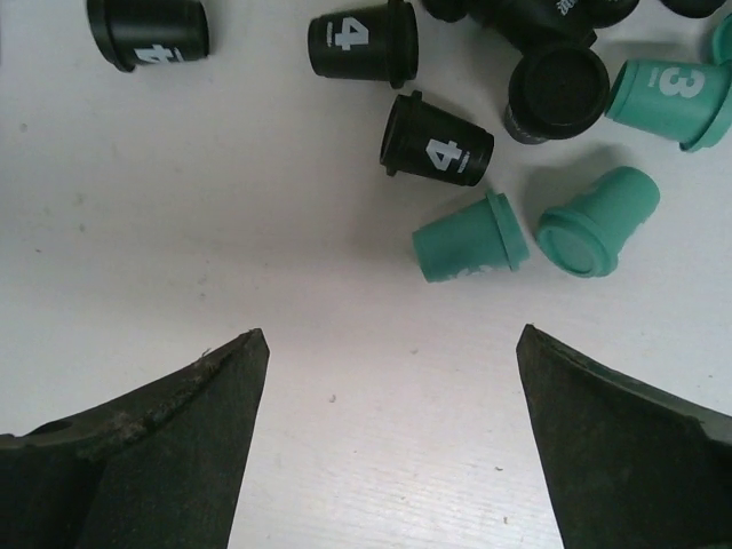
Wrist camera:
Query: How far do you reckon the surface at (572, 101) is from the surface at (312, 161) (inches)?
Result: 4 in.
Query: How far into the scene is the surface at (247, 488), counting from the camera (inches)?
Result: 9 in.
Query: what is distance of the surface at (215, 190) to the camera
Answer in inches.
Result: 8 in.
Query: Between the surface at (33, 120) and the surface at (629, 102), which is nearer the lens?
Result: The surface at (629, 102).
